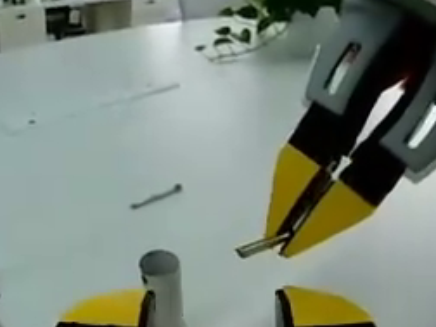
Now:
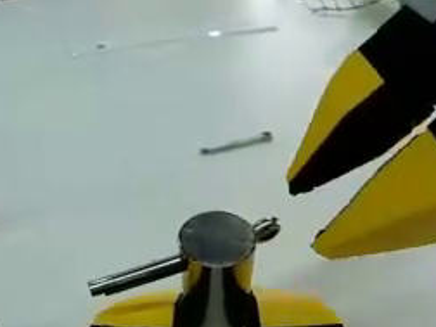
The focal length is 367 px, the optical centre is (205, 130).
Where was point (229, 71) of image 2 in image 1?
[143, 134]
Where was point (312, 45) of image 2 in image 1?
[212, 96]
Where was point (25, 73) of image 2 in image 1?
out of view
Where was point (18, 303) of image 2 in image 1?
out of view
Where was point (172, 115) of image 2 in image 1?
[104, 178]
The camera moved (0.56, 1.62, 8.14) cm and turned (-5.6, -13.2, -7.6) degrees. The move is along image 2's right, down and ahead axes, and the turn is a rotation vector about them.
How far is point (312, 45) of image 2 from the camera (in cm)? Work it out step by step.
Same point in image 1: (212, 96)
Lens distortion: too large to triangulate
Depth: about 45.6 cm
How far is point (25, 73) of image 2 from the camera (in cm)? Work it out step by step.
Same point in image 1: out of view, so can't triangulate
Depth: about 35.4 cm
